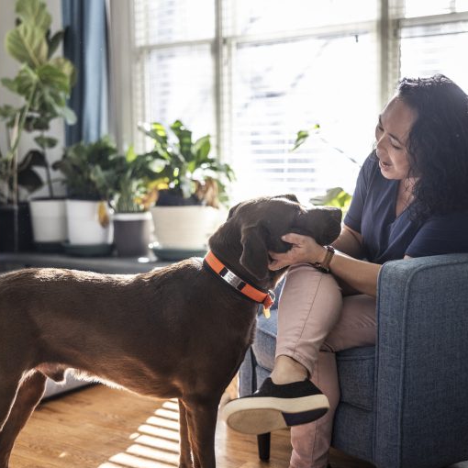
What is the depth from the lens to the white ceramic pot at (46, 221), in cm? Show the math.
Edge pixels: (48, 198), (48, 243)
Actual size parallel to the image plane ≈ 25.4 cm
Size in the image = 243 − 198 = 45 px
Focal length ≈ 740 px
Distance = focal length × actual size ÷ size in the image = 740 × 25.4 ÷ 45 = 417.7 cm
